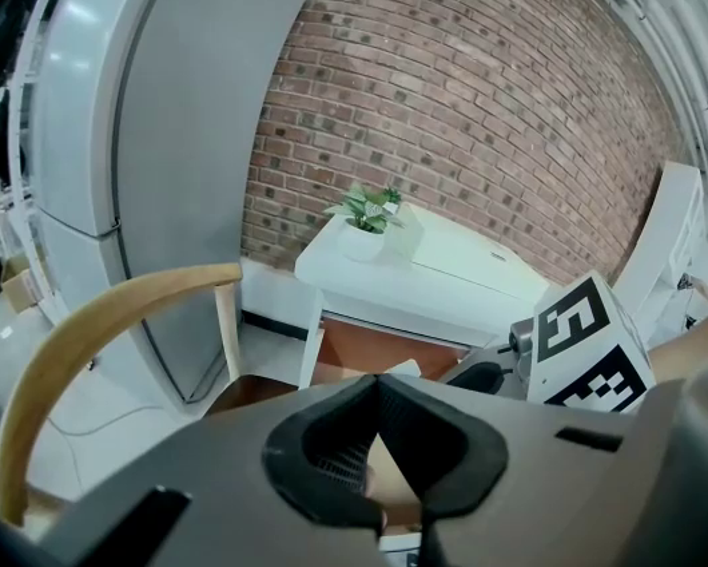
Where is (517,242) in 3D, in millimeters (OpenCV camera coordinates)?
(755, -188, 755)

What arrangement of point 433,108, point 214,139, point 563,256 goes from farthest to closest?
point 563,256, point 433,108, point 214,139

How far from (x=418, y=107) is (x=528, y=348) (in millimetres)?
800

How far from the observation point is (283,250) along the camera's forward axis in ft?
2.85

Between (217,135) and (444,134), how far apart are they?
2.391ft

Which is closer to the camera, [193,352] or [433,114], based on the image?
[433,114]

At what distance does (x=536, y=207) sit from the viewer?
0.66 m

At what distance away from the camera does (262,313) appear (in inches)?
39.52

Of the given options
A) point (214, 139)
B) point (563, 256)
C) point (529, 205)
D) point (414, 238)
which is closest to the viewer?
point (414, 238)

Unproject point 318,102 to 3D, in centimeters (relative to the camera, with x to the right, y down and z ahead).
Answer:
(-14.0, -63.6, 56.7)

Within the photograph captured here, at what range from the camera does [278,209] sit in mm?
778

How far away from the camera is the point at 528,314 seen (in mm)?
300

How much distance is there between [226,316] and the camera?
30.1 centimetres

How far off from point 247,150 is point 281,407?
0.80 metres

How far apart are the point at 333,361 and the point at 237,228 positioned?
0.64 meters

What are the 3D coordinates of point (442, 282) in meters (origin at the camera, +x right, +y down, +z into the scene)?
(0.135, -0.001, 0.290)

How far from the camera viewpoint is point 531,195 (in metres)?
0.64

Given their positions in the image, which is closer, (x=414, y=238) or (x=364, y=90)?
(x=414, y=238)

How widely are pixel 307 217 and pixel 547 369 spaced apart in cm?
82.8

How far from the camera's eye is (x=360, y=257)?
0.830 feet

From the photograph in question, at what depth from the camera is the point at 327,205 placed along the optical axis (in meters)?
0.76

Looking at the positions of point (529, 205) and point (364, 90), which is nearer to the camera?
point (364, 90)

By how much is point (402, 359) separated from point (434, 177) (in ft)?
2.15
